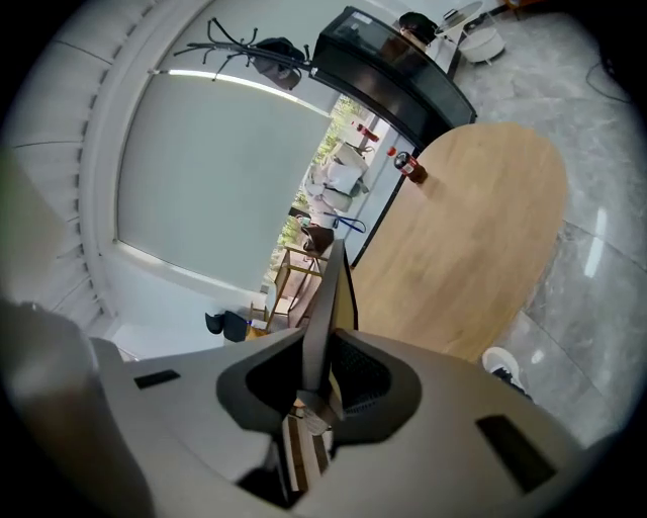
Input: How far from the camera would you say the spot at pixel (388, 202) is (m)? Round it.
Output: 1.13 m
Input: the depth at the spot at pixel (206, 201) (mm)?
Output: 1036 mm
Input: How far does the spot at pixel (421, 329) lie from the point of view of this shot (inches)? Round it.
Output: 12 in
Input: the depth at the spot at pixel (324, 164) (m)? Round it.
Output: 1.07 m
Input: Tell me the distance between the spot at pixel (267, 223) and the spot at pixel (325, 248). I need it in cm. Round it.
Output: 54 cm
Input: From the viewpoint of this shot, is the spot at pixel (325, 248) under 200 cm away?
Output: yes
